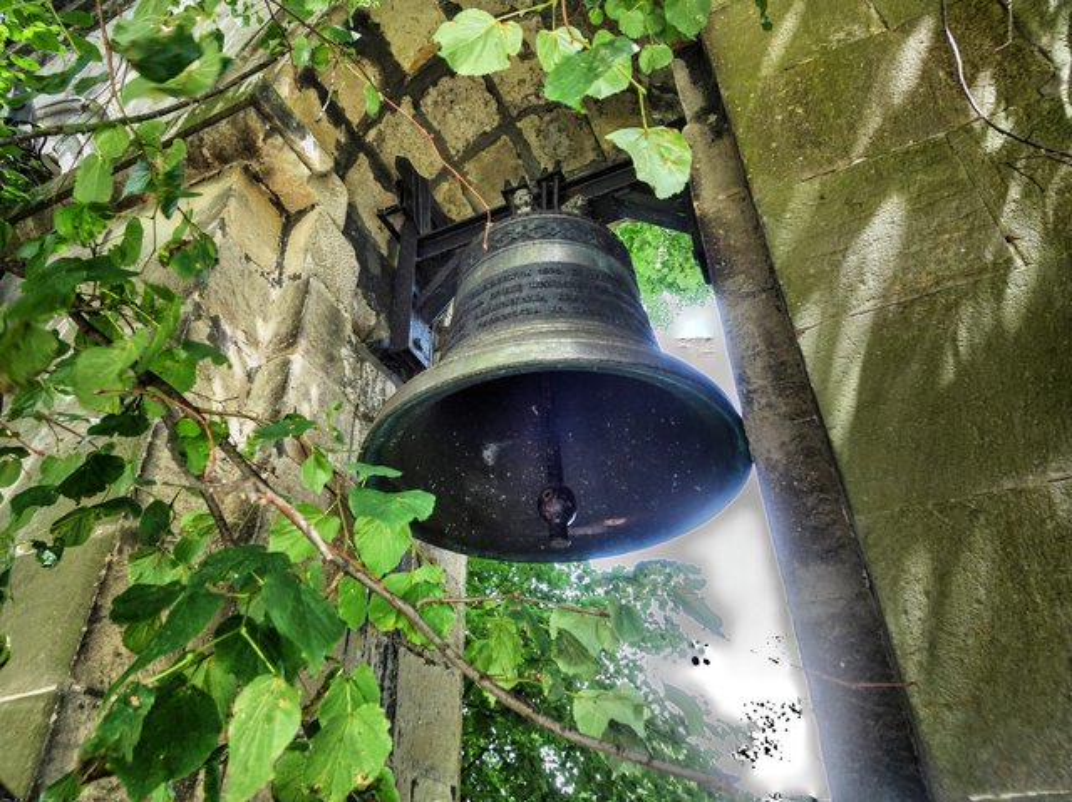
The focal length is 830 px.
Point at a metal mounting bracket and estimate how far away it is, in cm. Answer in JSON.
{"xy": [451, 238], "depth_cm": 203.0}
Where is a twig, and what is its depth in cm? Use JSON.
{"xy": [518, 598], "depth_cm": 108.7}
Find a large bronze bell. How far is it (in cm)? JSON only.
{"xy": [556, 409], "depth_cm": 162.1}
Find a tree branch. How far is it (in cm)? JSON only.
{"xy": [469, 668], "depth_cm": 82.7}
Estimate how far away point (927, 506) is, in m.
0.937
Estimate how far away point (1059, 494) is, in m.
0.890
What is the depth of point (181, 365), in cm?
102.6
